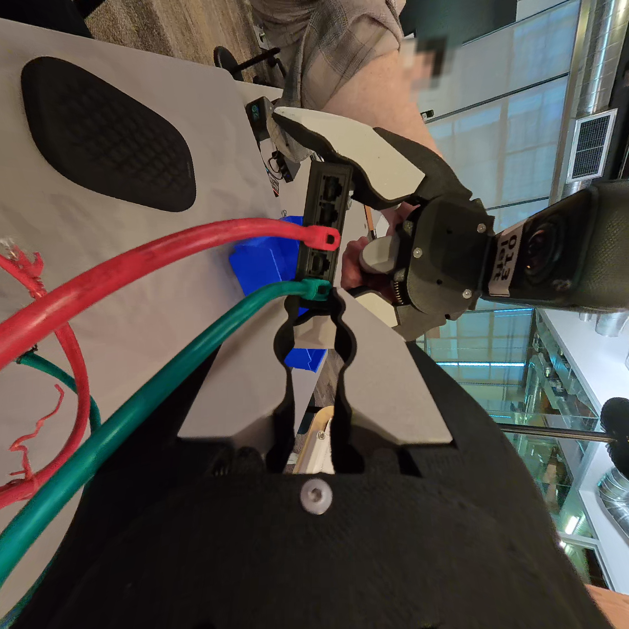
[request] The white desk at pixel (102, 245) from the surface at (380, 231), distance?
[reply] 230.1 centimeters
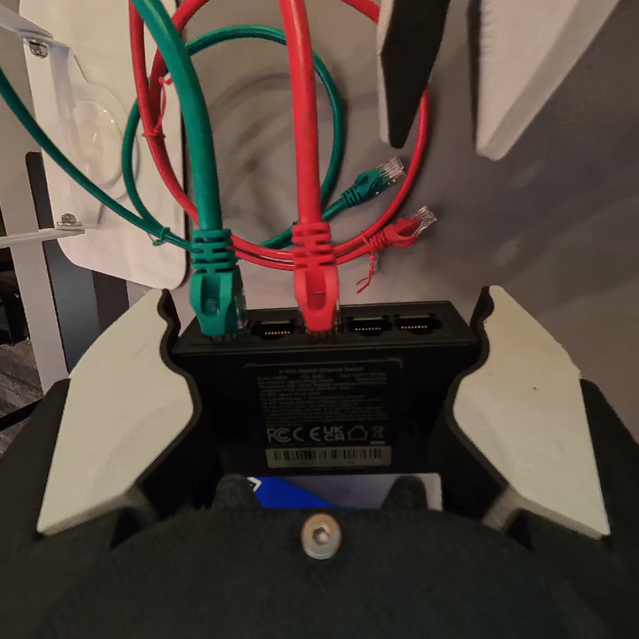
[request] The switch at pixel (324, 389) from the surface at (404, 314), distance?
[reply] 3.3 centimeters
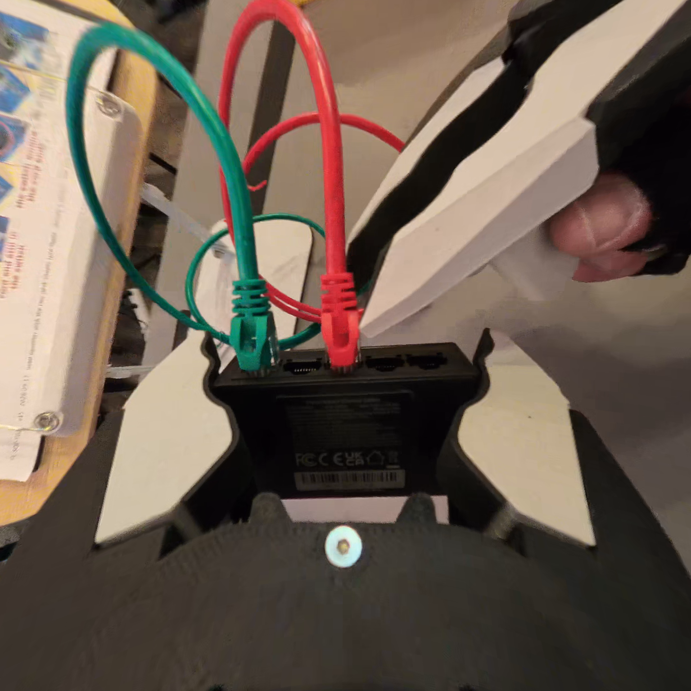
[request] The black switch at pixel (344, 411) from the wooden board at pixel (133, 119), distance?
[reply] 23.1 centimeters
